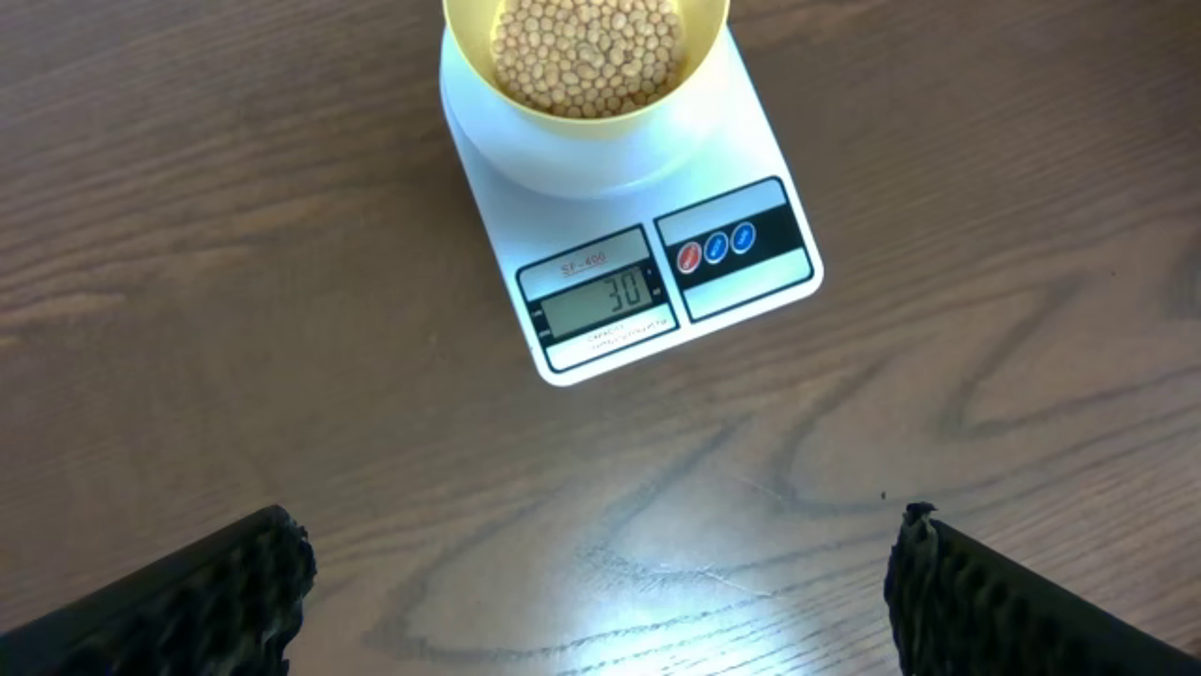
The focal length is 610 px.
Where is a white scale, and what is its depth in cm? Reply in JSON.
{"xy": [652, 252], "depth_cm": 30.3}
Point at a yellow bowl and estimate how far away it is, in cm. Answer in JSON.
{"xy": [473, 34], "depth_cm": 27.0}
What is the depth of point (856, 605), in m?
0.30
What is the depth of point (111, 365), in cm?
32.1
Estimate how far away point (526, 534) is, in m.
0.31
